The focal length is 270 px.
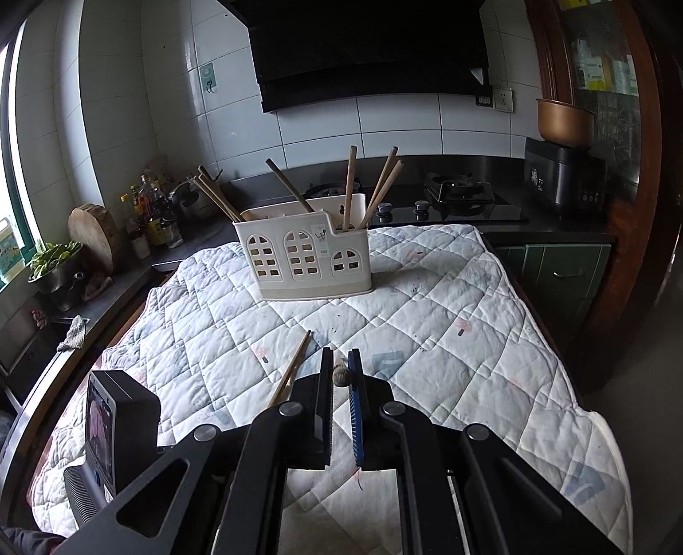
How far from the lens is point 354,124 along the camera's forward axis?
37.96 inches

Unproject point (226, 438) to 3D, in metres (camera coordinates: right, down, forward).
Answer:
(-0.032, 0.045, 0.062)

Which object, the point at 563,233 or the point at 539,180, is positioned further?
the point at 539,180

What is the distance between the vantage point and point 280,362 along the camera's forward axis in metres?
0.323

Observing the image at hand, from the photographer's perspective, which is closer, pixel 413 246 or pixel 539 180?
pixel 413 246

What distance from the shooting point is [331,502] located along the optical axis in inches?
6.80

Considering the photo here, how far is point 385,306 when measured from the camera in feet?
1.280

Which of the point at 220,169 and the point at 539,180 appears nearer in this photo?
the point at 539,180

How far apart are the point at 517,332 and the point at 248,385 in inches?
13.80

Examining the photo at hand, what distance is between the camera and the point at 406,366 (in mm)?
292

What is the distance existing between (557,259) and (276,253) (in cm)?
75.5

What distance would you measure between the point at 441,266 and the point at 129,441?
475 mm

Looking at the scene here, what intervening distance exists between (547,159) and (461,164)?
1.339ft

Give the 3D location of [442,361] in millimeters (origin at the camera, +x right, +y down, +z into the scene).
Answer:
(116, 95, 288)

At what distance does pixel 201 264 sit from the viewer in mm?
614

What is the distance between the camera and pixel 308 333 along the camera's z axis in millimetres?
358

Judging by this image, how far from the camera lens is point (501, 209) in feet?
2.349

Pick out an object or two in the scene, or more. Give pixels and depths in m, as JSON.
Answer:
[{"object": "holder", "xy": [307, 257], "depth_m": 0.392}]
